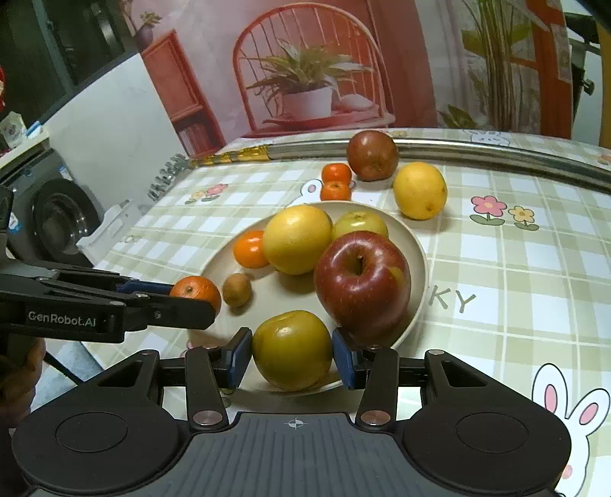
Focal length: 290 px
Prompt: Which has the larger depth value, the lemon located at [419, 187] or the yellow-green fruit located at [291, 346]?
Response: lemon

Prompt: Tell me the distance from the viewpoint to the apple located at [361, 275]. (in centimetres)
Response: 15.7

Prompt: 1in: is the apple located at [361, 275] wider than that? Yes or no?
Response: Yes.

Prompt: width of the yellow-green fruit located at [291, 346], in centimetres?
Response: 3.8

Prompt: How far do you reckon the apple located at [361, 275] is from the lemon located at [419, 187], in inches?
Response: 5.2

